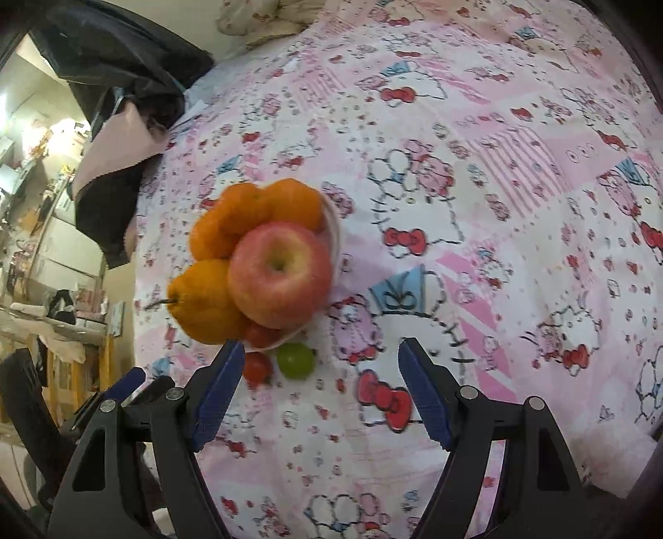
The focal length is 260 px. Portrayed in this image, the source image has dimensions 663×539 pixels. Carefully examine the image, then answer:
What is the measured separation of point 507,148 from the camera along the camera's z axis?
0.601ft

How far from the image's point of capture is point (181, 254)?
0.364 meters

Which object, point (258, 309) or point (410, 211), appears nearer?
point (258, 309)

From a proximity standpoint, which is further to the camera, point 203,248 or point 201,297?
point 203,248

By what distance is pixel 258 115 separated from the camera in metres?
0.417

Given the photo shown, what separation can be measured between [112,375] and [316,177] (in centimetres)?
159.3

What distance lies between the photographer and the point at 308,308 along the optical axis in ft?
0.593

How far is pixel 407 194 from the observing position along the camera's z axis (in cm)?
24.0

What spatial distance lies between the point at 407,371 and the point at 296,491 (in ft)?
0.606

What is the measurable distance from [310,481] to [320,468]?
19 millimetres

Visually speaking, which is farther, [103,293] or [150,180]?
[103,293]

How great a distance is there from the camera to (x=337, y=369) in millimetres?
212

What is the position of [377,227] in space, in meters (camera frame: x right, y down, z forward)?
(0.056, -0.047, 0.243)

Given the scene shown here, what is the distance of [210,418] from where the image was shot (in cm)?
7.2

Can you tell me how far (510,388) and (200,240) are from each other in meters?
0.317

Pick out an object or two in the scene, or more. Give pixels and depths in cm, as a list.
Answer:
- apple (279,273): 17.7 cm
- bowl (331,231): 24.5 cm
- loose tomato (257,368): 22.6 cm

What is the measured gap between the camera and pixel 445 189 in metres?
0.217

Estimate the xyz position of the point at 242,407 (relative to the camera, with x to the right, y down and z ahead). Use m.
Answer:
(-0.083, 0.139, 0.236)
